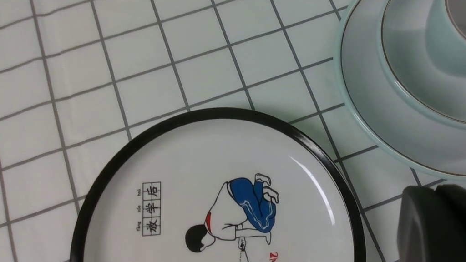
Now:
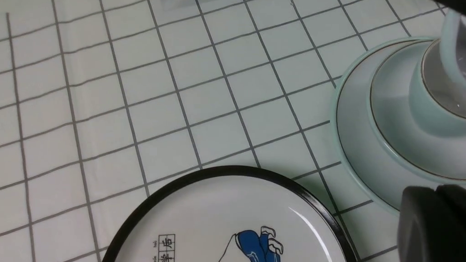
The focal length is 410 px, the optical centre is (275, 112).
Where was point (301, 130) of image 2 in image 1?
[300, 68]
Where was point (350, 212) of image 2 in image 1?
[353, 158]
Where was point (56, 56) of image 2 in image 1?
out of view
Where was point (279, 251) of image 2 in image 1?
[274, 200]
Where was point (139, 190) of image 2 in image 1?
[120, 133]
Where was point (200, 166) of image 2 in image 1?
[187, 108]
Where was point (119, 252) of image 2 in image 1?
[98, 201]
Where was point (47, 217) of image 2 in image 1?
[18, 163]
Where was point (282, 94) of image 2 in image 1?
[280, 27]
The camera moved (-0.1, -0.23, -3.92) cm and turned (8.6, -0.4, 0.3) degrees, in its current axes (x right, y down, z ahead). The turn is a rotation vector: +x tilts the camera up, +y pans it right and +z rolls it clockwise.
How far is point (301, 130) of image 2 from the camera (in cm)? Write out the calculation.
Match in image 1: (300, 68)
Lens distortion: small
With the camera's turn undone = (300, 68) rotated by (-8.6, 0.4, -0.3) degrees = (303, 130)
Parallax in x = 303 - 301 = 2 px, too small to triangulate
Estimated depth: about 36.9 cm
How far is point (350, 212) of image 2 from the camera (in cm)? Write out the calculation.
Match in image 1: (353, 158)
Lens distortion: small
With the camera's turn undone = (353, 158) rotated by (-8.6, 0.4, -0.3) degrees = (359, 222)
Parallax in y = 222 - 212 = 10 px
Pixels from centre = 222 - 112 = 110 px
Depth = (focal length * move down - pixels from centre * move ahead) / parallax = (410 * (-0.23) - 110 * (-3.92)) / 10 = (-94.3 - (-431.2)) / 10 = 336.9 / 10 = 33.7 cm
